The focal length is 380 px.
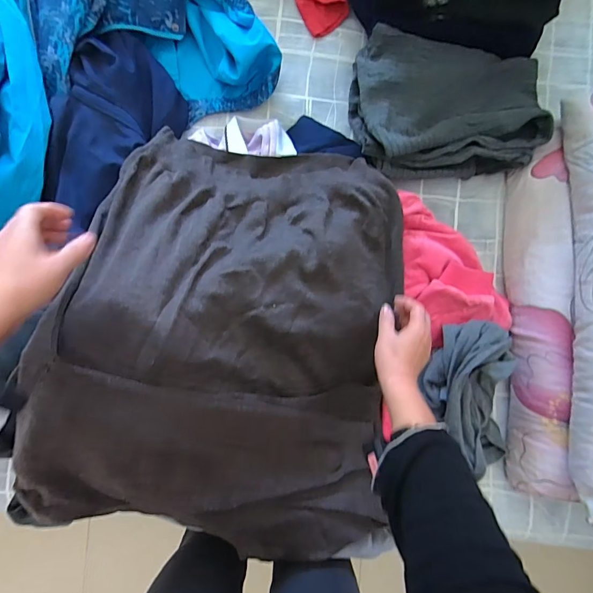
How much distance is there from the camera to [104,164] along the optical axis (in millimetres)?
544

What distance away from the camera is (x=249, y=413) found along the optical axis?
1.567 feet

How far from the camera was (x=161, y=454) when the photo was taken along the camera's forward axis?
0.43 meters

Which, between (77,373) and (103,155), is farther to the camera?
(103,155)

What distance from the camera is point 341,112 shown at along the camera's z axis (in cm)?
65.2

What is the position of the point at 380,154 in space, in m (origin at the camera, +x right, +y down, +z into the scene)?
(0.134, -0.226, 0.595)

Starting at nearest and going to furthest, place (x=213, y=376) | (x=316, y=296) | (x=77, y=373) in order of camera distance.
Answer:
1. (x=77, y=373)
2. (x=213, y=376)
3. (x=316, y=296)

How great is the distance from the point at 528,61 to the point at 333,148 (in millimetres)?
385

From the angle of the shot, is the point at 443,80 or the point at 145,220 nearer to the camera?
the point at 145,220

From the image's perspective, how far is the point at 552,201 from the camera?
23.56 inches

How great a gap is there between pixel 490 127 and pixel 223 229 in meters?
0.46

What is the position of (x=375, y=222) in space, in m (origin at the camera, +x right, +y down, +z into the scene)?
(0.116, -0.110, 0.554)

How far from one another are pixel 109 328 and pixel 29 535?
102.5cm

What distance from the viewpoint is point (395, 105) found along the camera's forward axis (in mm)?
590

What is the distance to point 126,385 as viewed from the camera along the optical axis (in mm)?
397

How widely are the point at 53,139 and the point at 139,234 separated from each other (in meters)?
0.22

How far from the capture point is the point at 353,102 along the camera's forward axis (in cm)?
64.4

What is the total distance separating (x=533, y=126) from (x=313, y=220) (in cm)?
38.4

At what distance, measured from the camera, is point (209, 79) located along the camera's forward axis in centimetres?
63.3

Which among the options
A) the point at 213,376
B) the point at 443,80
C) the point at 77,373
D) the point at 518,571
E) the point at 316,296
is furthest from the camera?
the point at 443,80

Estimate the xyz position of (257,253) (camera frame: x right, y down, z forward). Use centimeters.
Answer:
(-5.2, -5.7, 50.5)

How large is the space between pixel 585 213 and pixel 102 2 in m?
0.77

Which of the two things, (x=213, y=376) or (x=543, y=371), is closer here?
(x=213, y=376)
